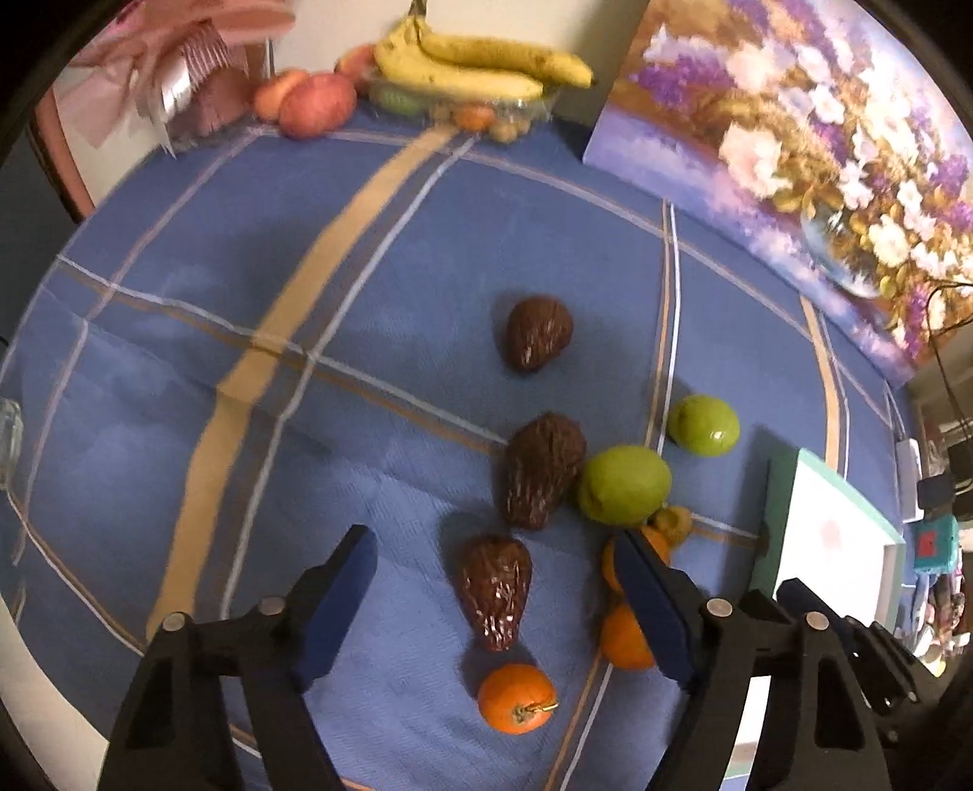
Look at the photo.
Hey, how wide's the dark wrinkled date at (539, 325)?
I'd say 3.5 cm.
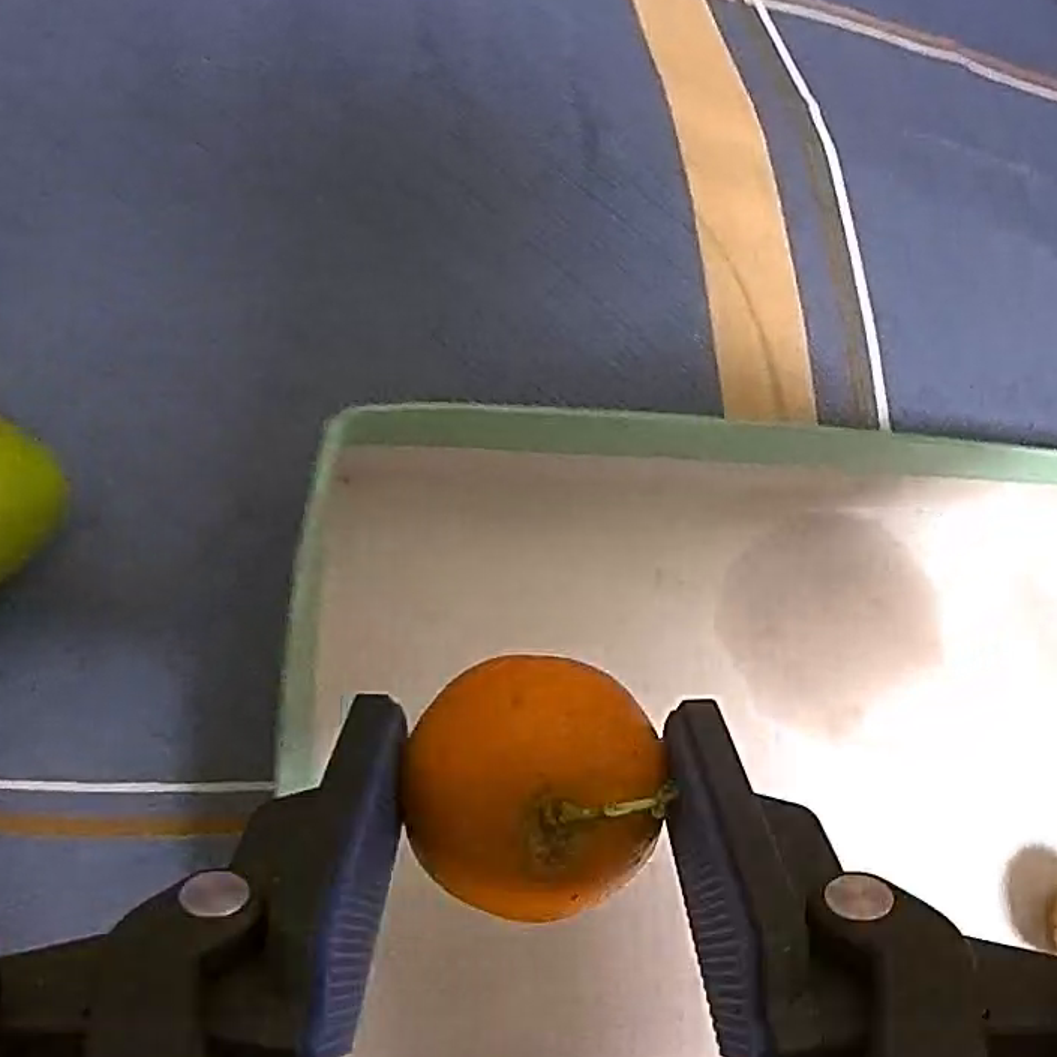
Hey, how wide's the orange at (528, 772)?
I'd say 3.1 cm.
